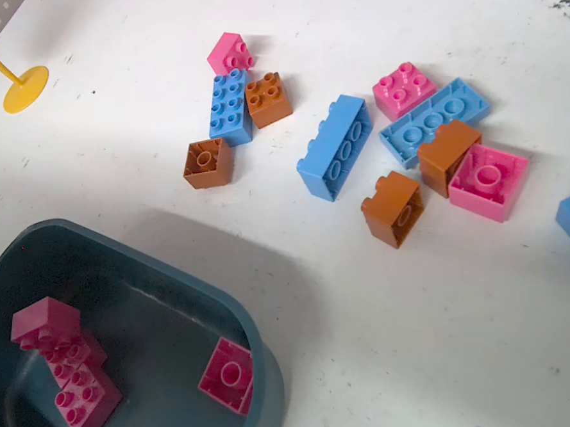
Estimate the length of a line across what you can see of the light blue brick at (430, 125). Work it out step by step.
Physical size ≈ 6.7 cm
Edge pixels: (392, 152), (477, 93)
Size in pixels = √((477 - 392)² + (152 - 93)²) = 103 px
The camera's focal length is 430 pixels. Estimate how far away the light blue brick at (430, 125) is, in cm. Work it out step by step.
Distance from the camera = focal length × physical size / size in pixels = 430 × 6.7 / 103 = 28.0 cm
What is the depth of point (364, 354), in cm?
25.5
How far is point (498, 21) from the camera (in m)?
0.320
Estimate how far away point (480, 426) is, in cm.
21.7
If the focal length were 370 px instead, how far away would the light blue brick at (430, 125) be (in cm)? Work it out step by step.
Distance from the camera = focal length × physical size / size in pixels = 370 × 6.7 / 103 = 24.1 cm
